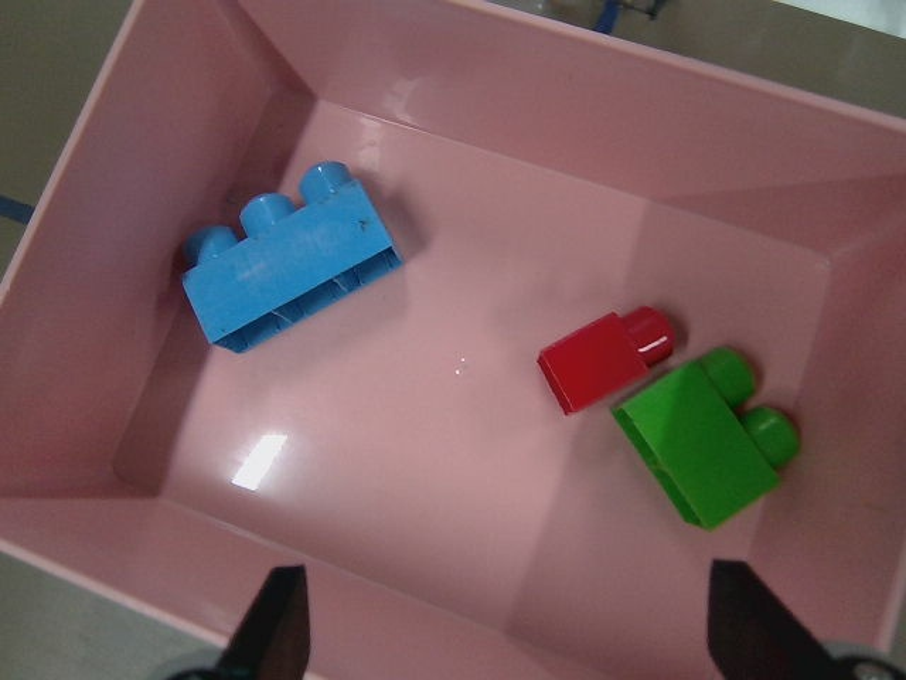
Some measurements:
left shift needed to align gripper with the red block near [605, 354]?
no
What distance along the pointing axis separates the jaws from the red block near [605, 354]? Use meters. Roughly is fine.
around 0.17 m
